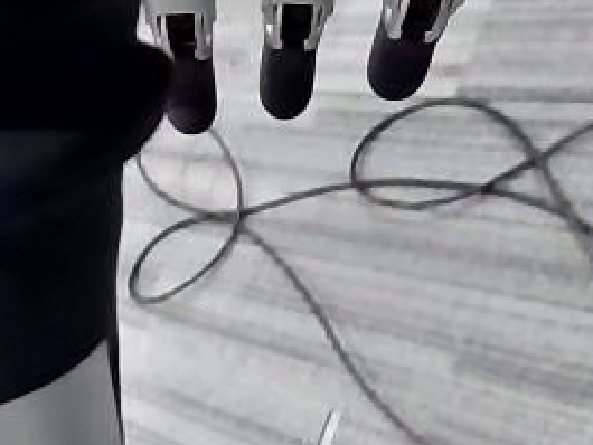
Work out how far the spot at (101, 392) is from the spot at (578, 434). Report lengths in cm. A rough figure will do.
approximately 50 cm
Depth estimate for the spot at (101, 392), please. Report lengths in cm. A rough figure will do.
approximately 7 cm
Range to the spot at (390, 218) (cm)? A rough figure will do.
approximately 63 cm
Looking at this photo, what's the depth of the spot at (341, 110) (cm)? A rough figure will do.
approximately 71 cm
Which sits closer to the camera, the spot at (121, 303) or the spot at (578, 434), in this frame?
the spot at (578, 434)
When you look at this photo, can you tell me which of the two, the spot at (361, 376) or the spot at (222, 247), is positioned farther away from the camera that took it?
the spot at (222, 247)
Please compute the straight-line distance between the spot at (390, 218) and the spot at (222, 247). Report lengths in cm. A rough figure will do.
approximately 18 cm
